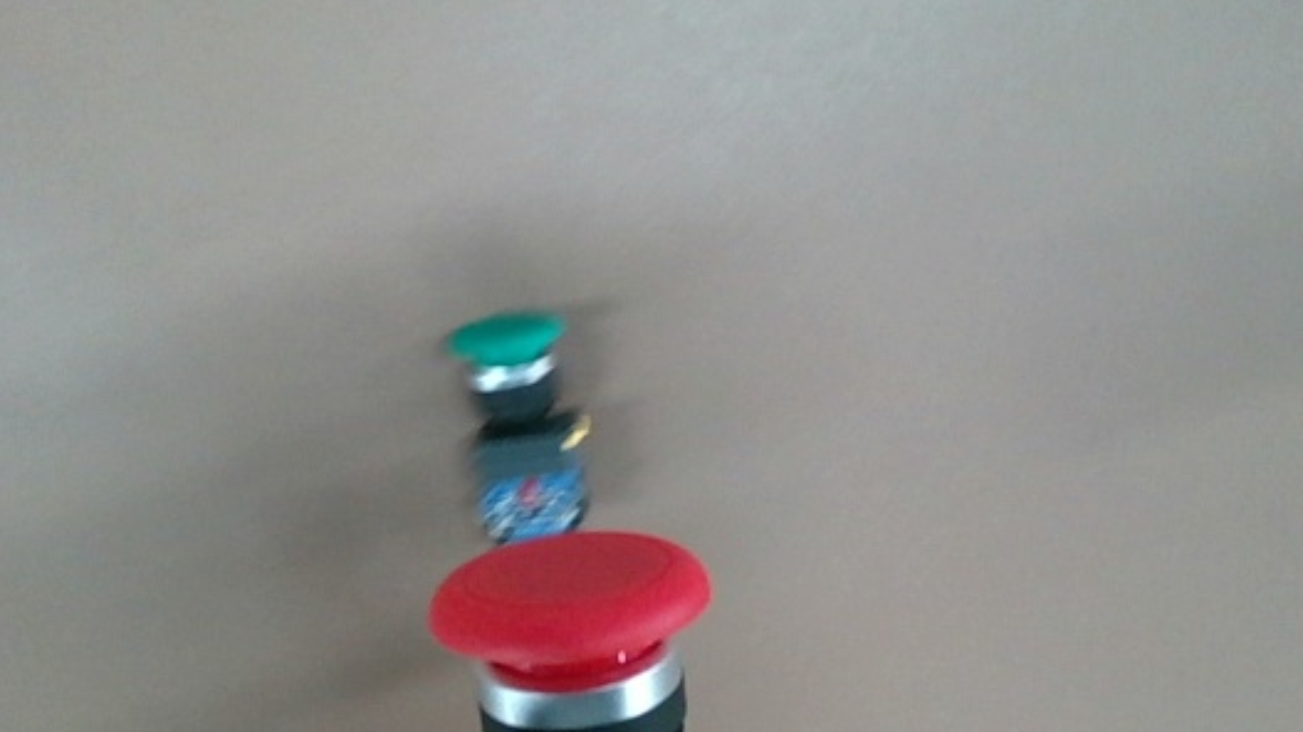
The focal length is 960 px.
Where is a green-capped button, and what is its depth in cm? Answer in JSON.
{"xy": [505, 340], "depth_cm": 32.4}
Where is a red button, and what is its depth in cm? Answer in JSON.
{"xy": [572, 612], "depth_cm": 12.6}
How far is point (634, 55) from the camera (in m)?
0.318
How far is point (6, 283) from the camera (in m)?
0.330
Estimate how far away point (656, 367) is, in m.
0.355
